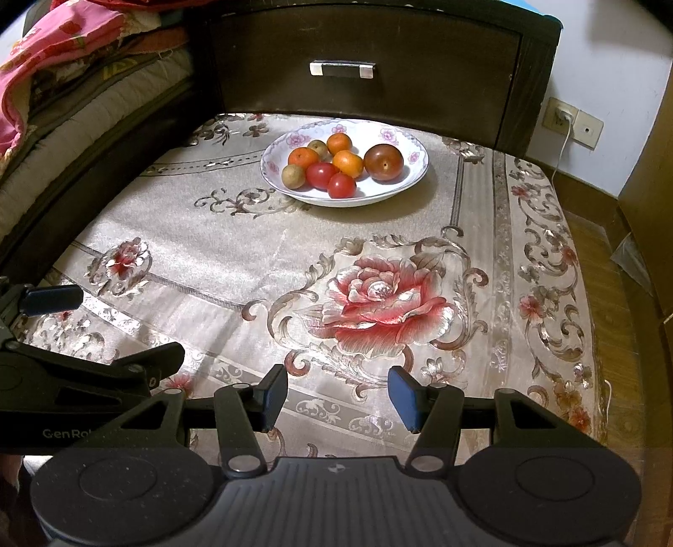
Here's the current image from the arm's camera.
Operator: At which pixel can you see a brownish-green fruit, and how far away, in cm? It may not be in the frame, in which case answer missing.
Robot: (293, 176), 29 centimeters
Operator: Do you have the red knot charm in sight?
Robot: no
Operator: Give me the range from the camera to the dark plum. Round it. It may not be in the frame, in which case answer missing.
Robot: 29 centimeters
